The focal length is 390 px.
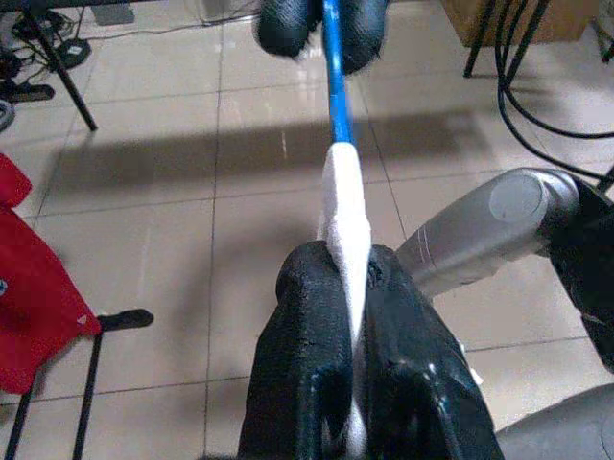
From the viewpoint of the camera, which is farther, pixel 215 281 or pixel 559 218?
pixel 215 281

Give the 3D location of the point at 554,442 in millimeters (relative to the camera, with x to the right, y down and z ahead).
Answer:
(214, 180, 337)

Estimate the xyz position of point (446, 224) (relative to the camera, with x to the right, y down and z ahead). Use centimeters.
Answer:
(16.5, -1.2, 46.5)

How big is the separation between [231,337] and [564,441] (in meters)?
0.767

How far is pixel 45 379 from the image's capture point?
3.077ft

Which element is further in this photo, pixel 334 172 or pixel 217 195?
pixel 217 195

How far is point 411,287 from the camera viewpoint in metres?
0.074

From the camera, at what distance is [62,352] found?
0.968 m

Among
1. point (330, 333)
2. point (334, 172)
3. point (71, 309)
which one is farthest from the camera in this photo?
point (71, 309)

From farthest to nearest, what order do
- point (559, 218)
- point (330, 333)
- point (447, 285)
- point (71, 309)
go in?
1. point (71, 309)
2. point (447, 285)
3. point (559, 218)
4. point (330, 333)

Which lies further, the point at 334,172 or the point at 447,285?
the point at 447,285

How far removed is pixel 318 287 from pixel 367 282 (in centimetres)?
1.0

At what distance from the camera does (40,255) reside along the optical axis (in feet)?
2.540

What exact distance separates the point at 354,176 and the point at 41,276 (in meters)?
0.898

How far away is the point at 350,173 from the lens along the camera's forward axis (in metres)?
0.086

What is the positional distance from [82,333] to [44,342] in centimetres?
8.1

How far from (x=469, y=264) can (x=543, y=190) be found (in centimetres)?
12.0

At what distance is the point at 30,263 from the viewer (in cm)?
75.5

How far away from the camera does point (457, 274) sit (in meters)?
0.473

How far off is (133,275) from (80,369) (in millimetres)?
258

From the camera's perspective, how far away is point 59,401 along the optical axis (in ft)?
2.991

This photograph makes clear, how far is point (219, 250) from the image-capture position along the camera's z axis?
1.096 metres

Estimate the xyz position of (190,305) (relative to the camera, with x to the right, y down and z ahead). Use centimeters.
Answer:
(-30.8, 18.5, 101.9)
